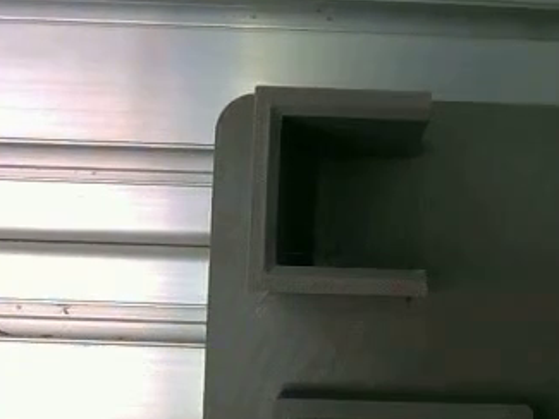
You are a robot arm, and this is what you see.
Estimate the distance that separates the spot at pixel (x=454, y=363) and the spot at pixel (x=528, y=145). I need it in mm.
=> 56 mm
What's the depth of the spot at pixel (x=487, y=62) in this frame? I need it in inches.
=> 6.7 in
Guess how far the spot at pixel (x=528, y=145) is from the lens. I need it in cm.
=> 16.0 cm
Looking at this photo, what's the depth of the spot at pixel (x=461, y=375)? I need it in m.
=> 0.157 m
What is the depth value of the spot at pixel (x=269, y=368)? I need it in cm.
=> 16.1 cm
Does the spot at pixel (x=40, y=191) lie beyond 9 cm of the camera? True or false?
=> true
